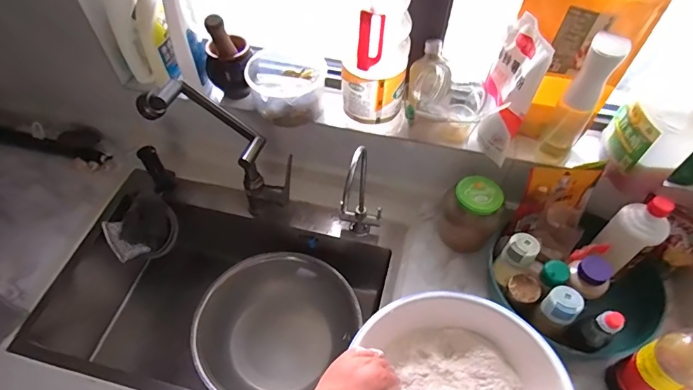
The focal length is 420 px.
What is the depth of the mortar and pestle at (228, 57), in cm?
78.3
